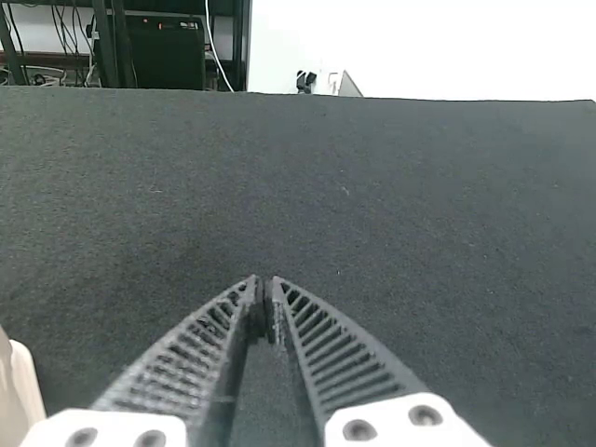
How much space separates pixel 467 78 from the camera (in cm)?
117.8

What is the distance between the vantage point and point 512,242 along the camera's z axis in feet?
1.188

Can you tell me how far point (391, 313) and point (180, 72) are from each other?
1.532 m

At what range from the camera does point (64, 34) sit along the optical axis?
1.685 metres

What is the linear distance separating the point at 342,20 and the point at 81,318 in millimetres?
1378

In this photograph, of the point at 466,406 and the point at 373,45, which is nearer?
the point at 466,406

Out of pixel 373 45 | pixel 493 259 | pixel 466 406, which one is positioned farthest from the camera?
pixel 373 45

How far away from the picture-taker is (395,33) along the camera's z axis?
128.5 cm

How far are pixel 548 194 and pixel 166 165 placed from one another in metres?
0.371

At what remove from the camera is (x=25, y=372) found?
225mm

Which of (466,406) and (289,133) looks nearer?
(466,406)

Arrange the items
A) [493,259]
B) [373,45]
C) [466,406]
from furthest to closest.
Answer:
[373,45] > [493,259] > [466,406]

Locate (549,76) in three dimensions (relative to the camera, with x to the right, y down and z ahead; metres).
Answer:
(0.624, -0.341, 1.029)

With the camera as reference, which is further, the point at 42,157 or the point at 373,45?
the point at 373,45

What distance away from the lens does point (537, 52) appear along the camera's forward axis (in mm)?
1026

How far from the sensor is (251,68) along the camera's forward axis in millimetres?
1697

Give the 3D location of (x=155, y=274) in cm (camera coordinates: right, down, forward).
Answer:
(-9.8, 4.1, 30.2)

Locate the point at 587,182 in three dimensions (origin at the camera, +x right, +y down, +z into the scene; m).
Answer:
(0.308, -0.037, 0.443)

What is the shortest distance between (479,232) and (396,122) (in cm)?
17.8

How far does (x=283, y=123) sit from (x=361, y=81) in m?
1.088

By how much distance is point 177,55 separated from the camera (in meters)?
1.562

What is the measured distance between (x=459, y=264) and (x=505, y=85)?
0.966 m

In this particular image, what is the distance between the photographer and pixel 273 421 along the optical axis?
0.236 meters
